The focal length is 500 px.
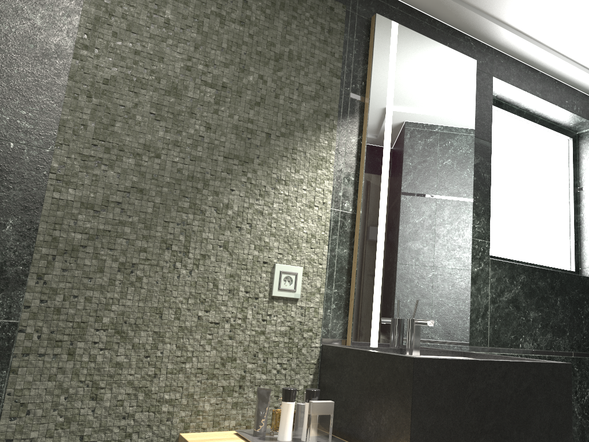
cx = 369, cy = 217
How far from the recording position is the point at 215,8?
204cm

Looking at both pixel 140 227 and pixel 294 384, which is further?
pixel 294 384

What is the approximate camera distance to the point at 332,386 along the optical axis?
6.41 ft

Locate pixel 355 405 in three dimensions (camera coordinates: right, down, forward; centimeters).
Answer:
(-5, 67, 180)

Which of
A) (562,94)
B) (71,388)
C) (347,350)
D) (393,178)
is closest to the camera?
(71,388)

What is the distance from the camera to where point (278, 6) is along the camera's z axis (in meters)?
2.20

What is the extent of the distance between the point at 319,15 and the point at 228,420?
1.76 meters

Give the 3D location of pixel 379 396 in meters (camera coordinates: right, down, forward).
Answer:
(0.03, 0.60, 1.69)

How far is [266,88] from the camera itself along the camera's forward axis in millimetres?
2112

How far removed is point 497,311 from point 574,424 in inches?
34.5

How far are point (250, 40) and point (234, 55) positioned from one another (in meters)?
0.11

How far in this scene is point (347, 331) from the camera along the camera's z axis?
7.07 feet

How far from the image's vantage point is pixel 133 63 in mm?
1833

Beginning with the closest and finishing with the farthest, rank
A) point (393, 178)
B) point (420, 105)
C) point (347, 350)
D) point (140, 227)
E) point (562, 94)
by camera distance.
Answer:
point (140, 227)
point (347, 350)
point (393, 178)
point (420, 105)
point (562, 94)

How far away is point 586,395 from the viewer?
9.80 feet

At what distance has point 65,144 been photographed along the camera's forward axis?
1.68 meters

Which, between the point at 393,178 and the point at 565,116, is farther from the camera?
the point at 565,116

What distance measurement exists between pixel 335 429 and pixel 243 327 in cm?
52

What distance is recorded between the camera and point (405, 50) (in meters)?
2.52

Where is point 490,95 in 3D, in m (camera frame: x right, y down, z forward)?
(0.69, -0.70, 2.90)

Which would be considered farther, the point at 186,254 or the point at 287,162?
the point at 287,162

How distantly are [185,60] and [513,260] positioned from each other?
214 cm

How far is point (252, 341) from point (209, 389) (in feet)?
0.73
